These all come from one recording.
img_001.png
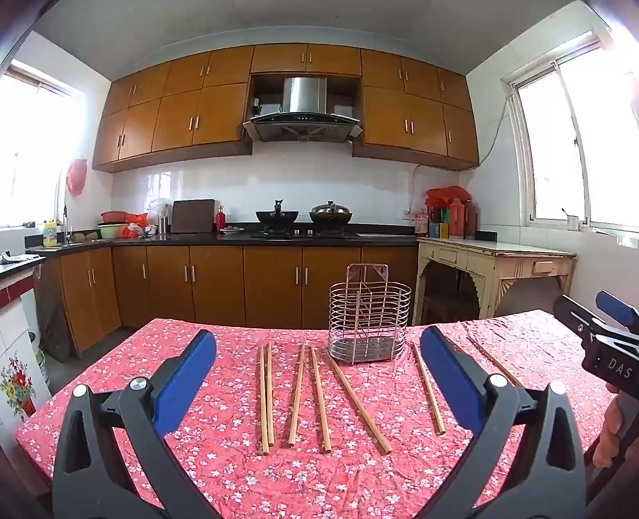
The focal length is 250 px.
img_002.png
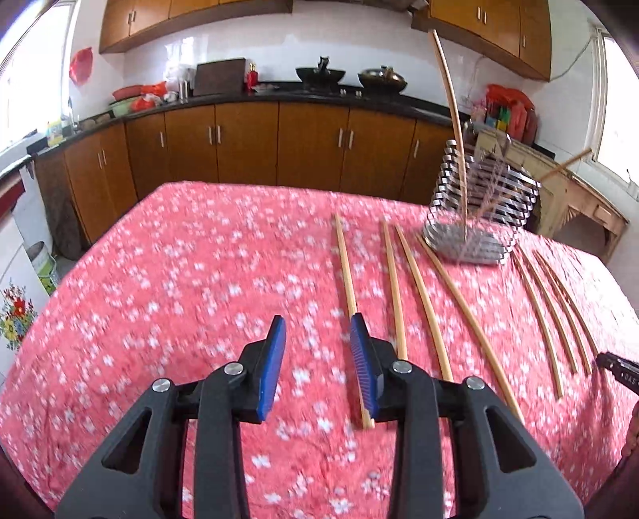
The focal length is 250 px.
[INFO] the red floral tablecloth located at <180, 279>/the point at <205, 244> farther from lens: The point at <205, 244>.
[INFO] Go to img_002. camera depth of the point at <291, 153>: 4 ft.
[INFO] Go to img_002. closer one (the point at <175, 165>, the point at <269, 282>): The point at <269, 282>.
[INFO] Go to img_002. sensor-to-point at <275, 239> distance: 1 ft.
